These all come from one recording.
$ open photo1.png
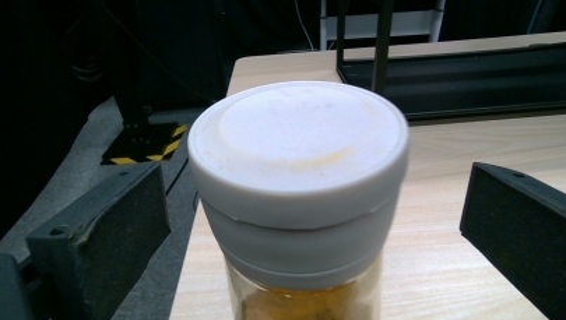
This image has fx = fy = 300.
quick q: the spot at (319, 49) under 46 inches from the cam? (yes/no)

no

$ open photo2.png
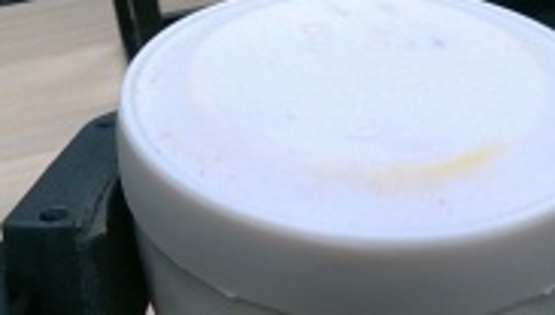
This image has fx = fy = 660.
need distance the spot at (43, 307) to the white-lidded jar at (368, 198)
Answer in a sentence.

The spot at (43, 307) and the white-lidded jar at (368, 198) are 1.5 inches apart.

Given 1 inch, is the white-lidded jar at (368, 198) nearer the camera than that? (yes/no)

no

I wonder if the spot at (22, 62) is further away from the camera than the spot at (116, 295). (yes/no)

yes

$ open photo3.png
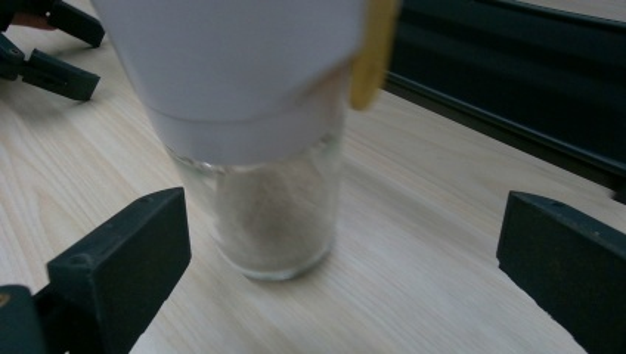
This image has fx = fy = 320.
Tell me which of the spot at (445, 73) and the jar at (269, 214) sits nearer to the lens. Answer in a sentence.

The nearer to the camera, of the spot at (445, 73) and the jar at (269, 214), is the jar at (269, 214).

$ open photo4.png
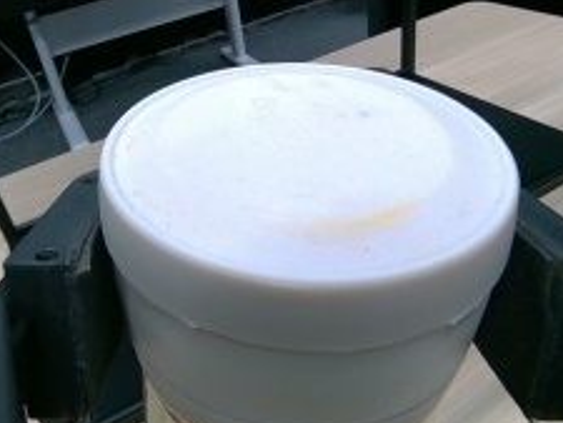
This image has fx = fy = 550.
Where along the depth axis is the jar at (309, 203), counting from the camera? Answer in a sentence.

Looking through the camera, the jar at (309, 203) is about 2.6 inches away.

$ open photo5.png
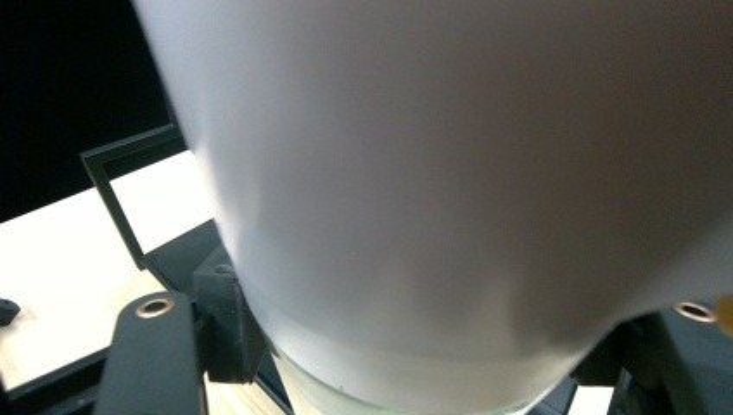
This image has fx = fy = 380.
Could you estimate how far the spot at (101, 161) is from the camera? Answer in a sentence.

Looking through the camera, the spot at (101, 161) is about 12.6 inches away.

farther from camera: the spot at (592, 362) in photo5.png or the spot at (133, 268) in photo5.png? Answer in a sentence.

Comparing the spot at (133, 268) in photo5.png and the spot at (592, 362) in photo5.png, the more distant object is the spot at (133, 268) in photo5.png.

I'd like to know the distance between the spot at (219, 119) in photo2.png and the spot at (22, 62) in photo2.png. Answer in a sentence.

A string stretched from the spot at (219, 119) in photo2.png to the spot at (22, 62) in photo2.png would measure 16.4 inches.

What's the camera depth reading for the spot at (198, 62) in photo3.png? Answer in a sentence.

Seen from the camera, the spot at (198, 62) in photo3.png lies at a depth of 3.4 inches.

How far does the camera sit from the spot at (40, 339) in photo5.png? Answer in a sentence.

The depth at the spot at (40, 339) in photo5.png is 12.8 inches.

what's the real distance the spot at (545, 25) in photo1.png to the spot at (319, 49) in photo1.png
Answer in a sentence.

Taking depth into account, the spot at (545, 25) in photo1.png and the spot at (319, 49) in photo1.png are 60.0 inches apart.

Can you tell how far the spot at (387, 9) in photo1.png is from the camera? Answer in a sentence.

The spot at (387, 9) in photo1.png appears at a camera distance of 12.3 inches.

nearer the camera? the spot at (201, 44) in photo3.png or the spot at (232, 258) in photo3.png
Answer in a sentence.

Of the spot at (201, 44) in photo3.png and the spot at (232, 258) in photo3.png, the lower depth value goes to the spot at (201, 44) in photo3.png.

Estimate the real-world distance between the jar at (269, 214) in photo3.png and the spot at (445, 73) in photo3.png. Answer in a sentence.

The spot at (445, 73) in photo3.png lies at a distance from the jar at (269, 214) in photo3.png of about 9.1 inches.

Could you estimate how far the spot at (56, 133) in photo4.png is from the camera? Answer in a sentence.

From where the picture was taken, the spot at (56, 133) in photo4.png is about 72.9 inches away.

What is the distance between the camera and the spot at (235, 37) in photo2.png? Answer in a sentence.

The depth at the spot at (235, 37) in photo2.png is 3.4 inches.

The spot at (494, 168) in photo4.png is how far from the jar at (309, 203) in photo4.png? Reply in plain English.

Straight-line distance, the jar at (309, 203) in photo4.png to the spot at (494, 168) in photo4.png: 1.1 inches.

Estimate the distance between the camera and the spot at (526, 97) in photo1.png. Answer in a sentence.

Seen from the camera, the spot at (526, 97) in photo1.png lies at a depth of 14.4 inches.

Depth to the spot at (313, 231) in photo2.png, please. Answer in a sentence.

Along the camera's viewing axis, the spot at (313, 231) in photo2.png is 2.3 inches out.

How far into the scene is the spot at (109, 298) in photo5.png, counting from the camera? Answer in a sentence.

The spot at (109, 298) in photo5.png appears at a camera distance of 14.3 inches.

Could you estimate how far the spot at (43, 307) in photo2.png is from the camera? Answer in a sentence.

Relative to the camera, the spot at (43, 307) in photo2.png sits at a depth of 2.9 inches.

